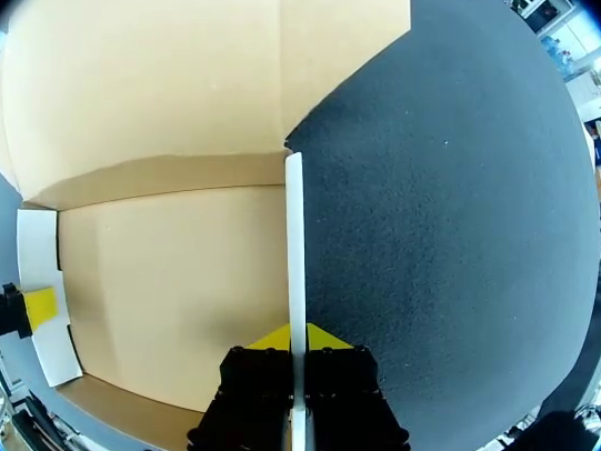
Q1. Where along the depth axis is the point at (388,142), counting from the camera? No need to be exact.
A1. 112mm.

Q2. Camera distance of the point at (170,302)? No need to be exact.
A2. 100mm.

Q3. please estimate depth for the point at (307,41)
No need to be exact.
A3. 113mm.

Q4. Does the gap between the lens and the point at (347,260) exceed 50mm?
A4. Yes.

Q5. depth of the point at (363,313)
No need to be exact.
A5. 108mm.

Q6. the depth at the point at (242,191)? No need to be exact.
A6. 104mm.

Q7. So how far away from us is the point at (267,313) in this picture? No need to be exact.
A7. 101mm.

